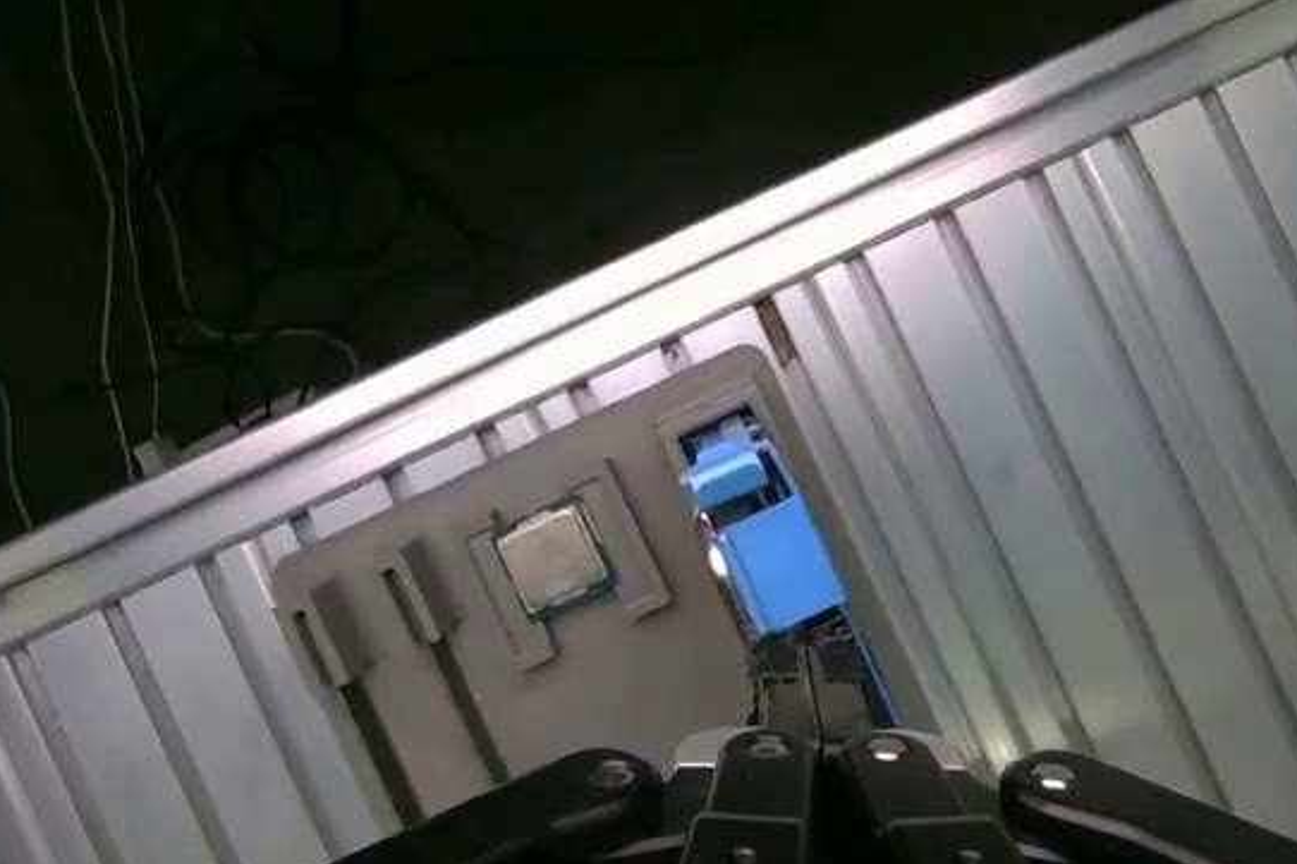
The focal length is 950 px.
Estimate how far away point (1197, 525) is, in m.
0.376
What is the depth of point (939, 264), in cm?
37.7
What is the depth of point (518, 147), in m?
1.213
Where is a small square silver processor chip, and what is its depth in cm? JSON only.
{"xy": [553, 558], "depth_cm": 34.8}
